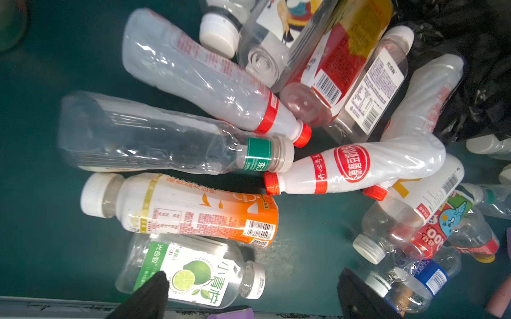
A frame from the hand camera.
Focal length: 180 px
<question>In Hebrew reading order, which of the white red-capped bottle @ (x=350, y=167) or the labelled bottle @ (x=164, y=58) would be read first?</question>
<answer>the white red-capped bottle</answer>
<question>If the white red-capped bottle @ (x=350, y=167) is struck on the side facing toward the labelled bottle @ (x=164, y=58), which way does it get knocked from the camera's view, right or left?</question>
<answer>right</answer>
